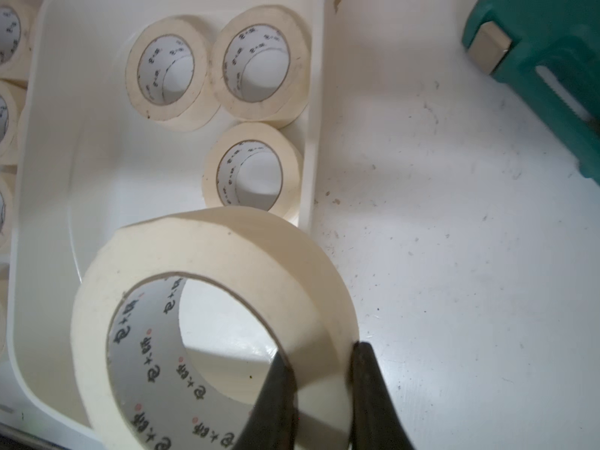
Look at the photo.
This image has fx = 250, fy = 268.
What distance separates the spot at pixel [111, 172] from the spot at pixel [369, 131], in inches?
14.0 in
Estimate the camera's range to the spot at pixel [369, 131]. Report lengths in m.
0.282 m
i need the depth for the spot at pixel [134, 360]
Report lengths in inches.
4.4 in
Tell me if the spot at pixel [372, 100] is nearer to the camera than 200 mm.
No
